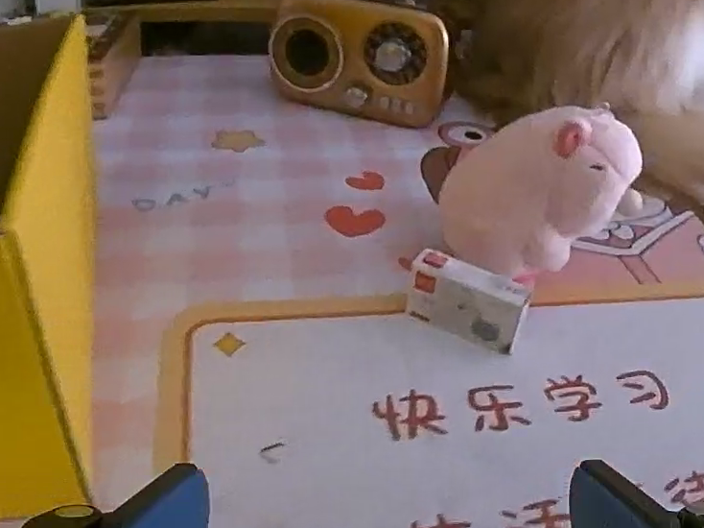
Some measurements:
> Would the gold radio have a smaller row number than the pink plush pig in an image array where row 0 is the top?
yes
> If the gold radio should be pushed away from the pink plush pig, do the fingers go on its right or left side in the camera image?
right
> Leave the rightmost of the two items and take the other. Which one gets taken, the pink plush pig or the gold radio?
the gold radio
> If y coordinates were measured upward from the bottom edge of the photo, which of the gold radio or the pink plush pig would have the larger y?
the gold radio
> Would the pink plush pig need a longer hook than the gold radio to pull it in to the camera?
no
